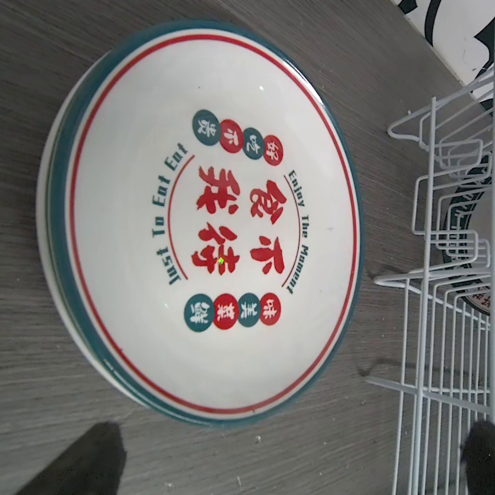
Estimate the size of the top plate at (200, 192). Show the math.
Real size ~ 18.9 cm
Edges: (177, 23), (226, 420)
Size in pixels = sqrt((226 - 177)**2 + (420 - 23)**2) = 400 px
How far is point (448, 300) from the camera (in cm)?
44.3
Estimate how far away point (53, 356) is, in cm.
16.4
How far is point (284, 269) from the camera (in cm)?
24.3
